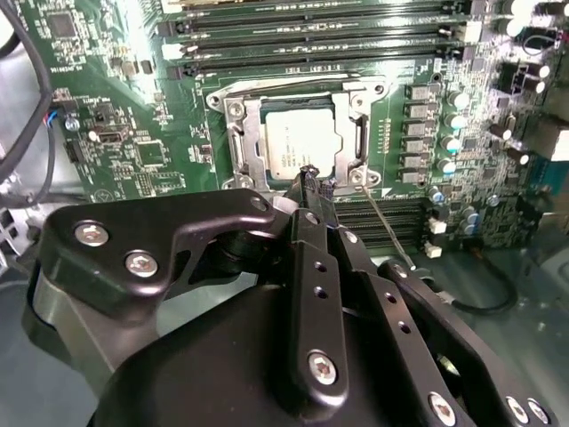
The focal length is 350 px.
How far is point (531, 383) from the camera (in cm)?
17.3
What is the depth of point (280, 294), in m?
0.09
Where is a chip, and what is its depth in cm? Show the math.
Position in the image: (60, 22)
Endpoints: (51, 29), (73, 22)
Size in pixels = sqrt((73 - 51)^2 + (29 - 22)^2) = 23 px
Actual size ≈ 1.3 cm
Distance = focal length * actual size / size in pixels = 350 * 1.3 / 23 = 19.8 cm
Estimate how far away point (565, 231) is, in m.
0.21
